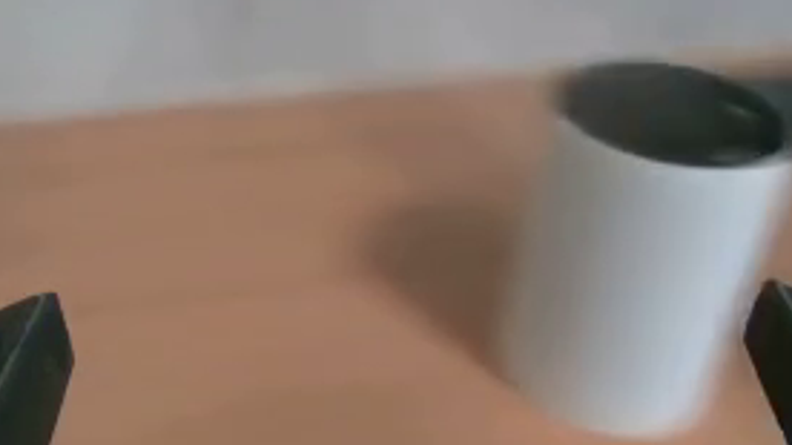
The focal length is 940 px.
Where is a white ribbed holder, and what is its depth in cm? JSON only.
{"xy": [655, 208], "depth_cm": 49.1}
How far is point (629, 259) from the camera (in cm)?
51.7
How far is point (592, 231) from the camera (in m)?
0.523
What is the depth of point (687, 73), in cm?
56.7
